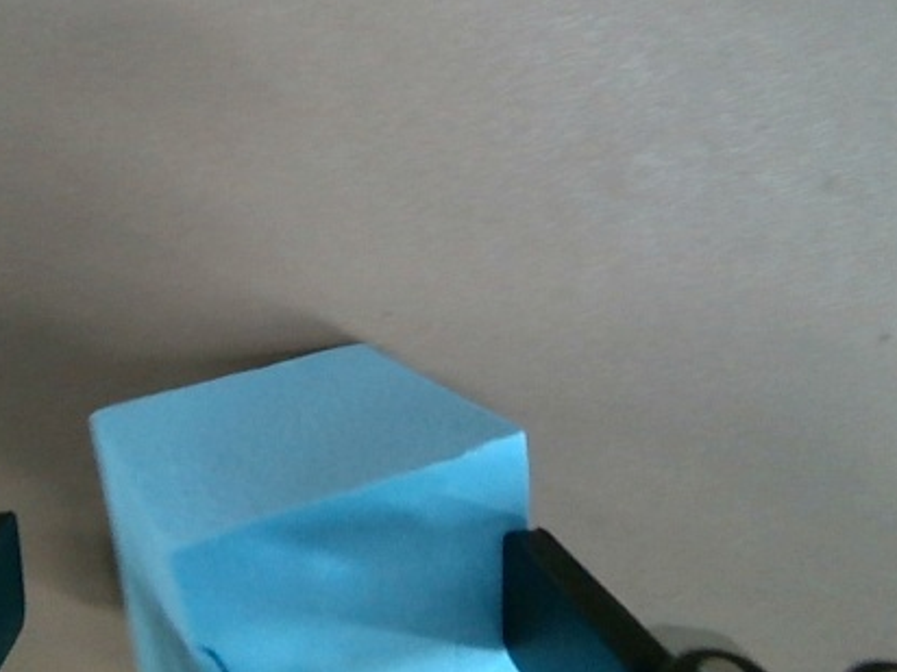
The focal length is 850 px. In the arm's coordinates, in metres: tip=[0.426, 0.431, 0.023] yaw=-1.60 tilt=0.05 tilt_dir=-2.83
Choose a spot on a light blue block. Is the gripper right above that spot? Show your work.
Light blue block: at (312, 509)
Spot straight below the gripper: (270, 531)
Offset right in the image ≈ 0.008 m
Offset up in the image ≈ 0.022 m
Image right, in the arm's axes = (cos(yaw), sin(yaw)) = (cos(-1.60), sin(-1.60)) = (-0.029, -1.000)
Image up, in the arm's axes = (-sin(yaw), cos(yaw)) = (1.000, -0.029)
Move = offset right · image right + offset up · image up = 0.008 · (-0.029, -1.000) + 0.022 · (1.000, -0.029) = (0.022, -0.009) m
Target = tip + move = (0.426, 0.431) + (0.022, -0.009) = (0.448, 0.422) m
Distance to move = √(0.022² + (-0.009)²) = 0.024 m
Lined up (within 0.02 m)? 0.024 ≥ 0.02, so no
